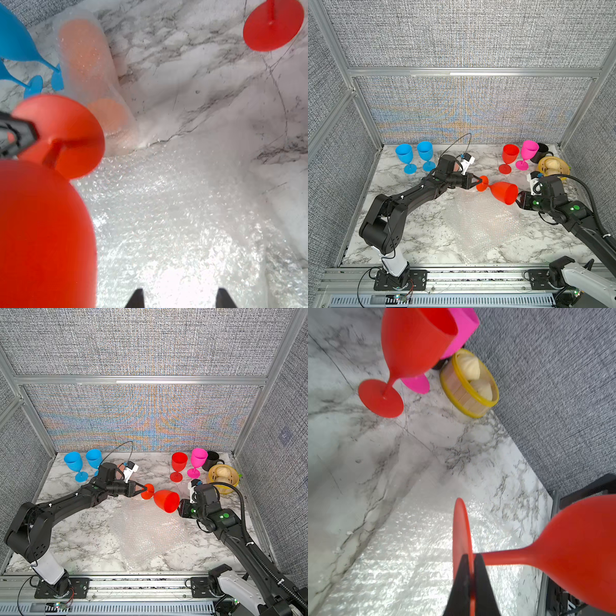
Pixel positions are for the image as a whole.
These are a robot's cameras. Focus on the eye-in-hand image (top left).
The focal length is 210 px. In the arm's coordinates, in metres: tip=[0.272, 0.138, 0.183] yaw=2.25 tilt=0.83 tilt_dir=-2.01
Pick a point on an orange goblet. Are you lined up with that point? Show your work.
Orange goblet: at (82, 54)
Going straight down, the gripper lands at: (244, 266)
Gap right in the picture ≈ -0.221 m
Gap up in the picture ≈ 0.299 m
Picture right, in the arm's axes = (cos(yaw), sin(yaw)) = (cos(2.25), sin(2.25)) = (-0.628, 0.778)
Picture up, in the arm's axes = (-sin(yaw), cos(yaw)) = (-0.778, -0.628)
Move = gap right × picture right + gap up × picture up = -0.221 × (-0.628, 0.778) + 0.299 × (-0.778, -0.628) = (-0.094, -0.360) m
Target = tip + move = (0.272, 0.138) + (-0.094, -0.360) = (0.178, -0.222) m
Length of the move = √((-0.094)² + (-0.360)²) = 0.372 m
Lined up (within 0.02 m)? 0.372 ≥ 0.02, so no
